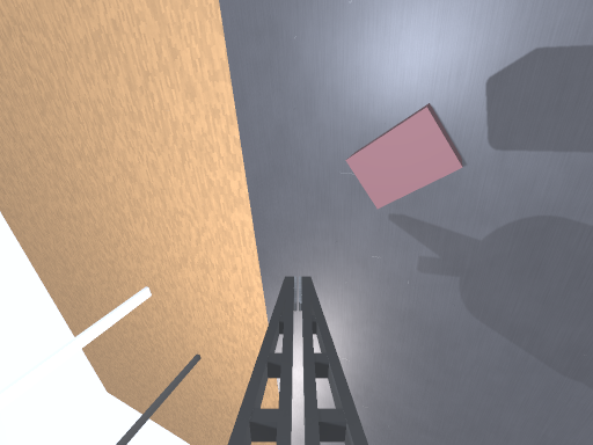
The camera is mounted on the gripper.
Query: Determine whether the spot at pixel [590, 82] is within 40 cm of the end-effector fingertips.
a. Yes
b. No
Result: a.
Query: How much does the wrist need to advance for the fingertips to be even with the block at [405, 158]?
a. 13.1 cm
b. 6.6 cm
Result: a.
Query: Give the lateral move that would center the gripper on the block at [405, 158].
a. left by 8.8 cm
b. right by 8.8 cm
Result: b.
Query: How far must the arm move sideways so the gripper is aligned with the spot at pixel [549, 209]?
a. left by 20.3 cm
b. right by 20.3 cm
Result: b.
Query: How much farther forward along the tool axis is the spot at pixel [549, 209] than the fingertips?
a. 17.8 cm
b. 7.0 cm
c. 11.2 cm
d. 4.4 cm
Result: c.
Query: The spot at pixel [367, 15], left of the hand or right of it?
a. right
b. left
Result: a.
